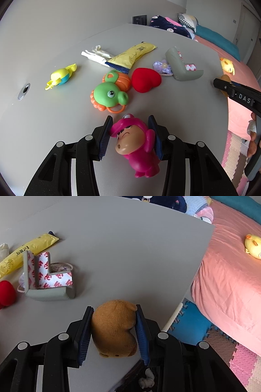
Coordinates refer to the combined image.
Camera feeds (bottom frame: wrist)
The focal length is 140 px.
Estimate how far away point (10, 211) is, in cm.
32.7
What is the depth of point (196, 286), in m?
0.680
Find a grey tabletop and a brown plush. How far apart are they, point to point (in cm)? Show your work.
Grey tabletop: at (125, 236), depth ≈ 23.1 cm
Brown plush: at (113, 327), depth ≈ 9.2 cm
Difference in the image plane ≈ 10.4 cm
Depth difference = 23.1 - 9.2 = 13.9 cm
Total distance = sqrt(difference in the image plane^2 + depth difference^2) = sqrt(10.4^2 + 13.9^2) = 17.4 cm
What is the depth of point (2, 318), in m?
0.143
